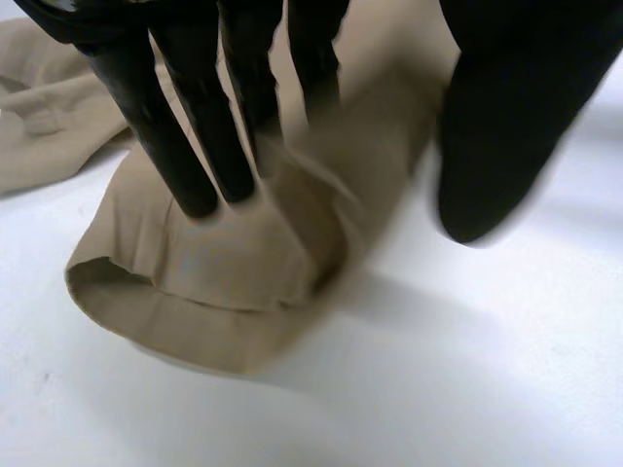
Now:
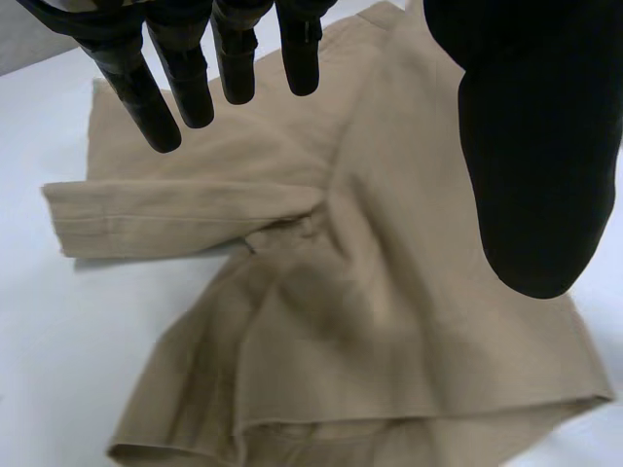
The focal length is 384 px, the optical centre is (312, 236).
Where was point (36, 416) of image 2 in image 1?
[90, 371]
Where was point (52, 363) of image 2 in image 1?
[81, 327]
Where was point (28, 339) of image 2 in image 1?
[49, 318]
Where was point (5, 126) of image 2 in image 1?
out of view
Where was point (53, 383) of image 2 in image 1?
[90, 342]
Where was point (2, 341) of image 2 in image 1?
[26, 330]
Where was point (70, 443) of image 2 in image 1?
[130, 378]
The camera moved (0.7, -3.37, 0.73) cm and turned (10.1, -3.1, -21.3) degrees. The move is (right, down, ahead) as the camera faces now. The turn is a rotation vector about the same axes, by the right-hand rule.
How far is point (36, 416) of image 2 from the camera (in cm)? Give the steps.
In image 1: (90, 371)
Lens distortion: small
Corrected for the turn = (90, 371) rotated by (-10.1, 3.1, 21.3) degrees = (58, 353)
Parallax in y = 353 - 416 = -63 px
Pixels from centre = 353 - 236 = 117 px
Depth = (focal length × move down - pixels from centre × move ahead) / parallax = (384 × (-3.37) - 117 × 0.73) / (-63) = (-1294.08 - 85.41) / (-63) = -1379.49 / (-63) = 21.9 cm
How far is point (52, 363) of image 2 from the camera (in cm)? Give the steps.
In image 1: (81, 327)
Lens distortion: small
Corrected for the turn = (81, 327) rotated by (-10.1, 3.1, 21.3) degrees = (71, 307)
Parallax in y = 307 - 363 = -56 px
Pixels from centre = 307 - 236 = 71 px
Depth = (focal length × move down - pixels from centre × move ahead) / parallax = (384 × (-3.37) - 71 × 0.73) / (-56) = (-1294.08 - 51.83) / (-56) = -1345.91 / (-56) = 24.0 cm
